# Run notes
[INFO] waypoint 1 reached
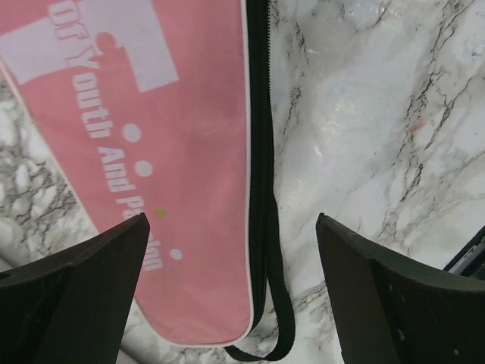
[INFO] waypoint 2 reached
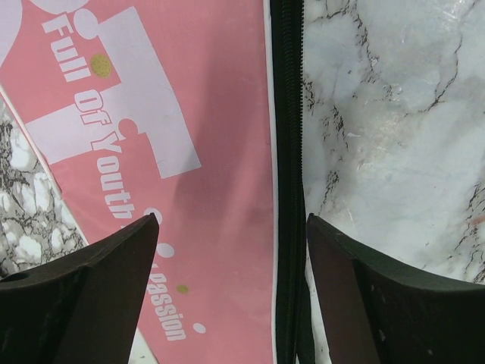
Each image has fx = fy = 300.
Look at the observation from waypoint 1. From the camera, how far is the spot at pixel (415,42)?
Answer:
I'd estimate 17.1 cm.
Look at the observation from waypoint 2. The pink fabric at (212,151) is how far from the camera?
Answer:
The camera is 15.8 cm from the pink fabric at (212,151).
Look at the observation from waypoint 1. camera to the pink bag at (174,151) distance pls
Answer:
Its depth is about 19.1 cm.
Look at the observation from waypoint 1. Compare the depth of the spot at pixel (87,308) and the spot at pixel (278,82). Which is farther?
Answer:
The farther one is the spot at pixel (278,82).
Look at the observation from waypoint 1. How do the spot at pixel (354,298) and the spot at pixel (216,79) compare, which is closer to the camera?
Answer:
Pretty sure it's the spot at pixel (354,298).
